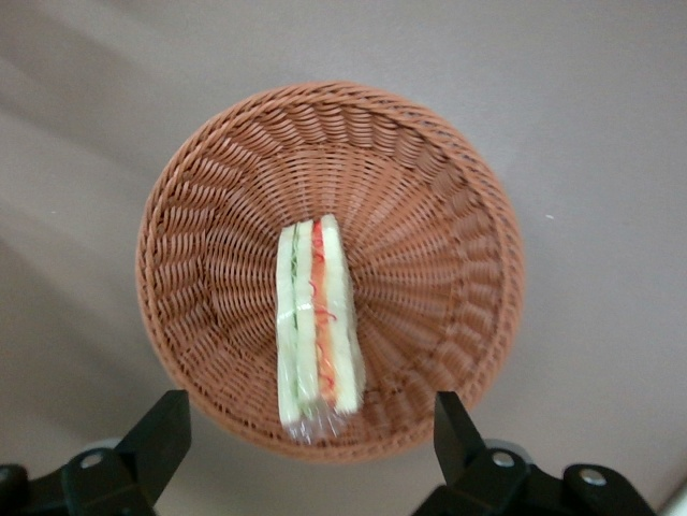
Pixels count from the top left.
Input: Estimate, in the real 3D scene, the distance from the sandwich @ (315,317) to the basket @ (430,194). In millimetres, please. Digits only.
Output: 143
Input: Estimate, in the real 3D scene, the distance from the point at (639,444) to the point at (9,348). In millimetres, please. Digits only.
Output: 594
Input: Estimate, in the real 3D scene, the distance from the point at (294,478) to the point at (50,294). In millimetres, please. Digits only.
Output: 288
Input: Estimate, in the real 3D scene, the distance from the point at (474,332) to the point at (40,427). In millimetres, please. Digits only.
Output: 426
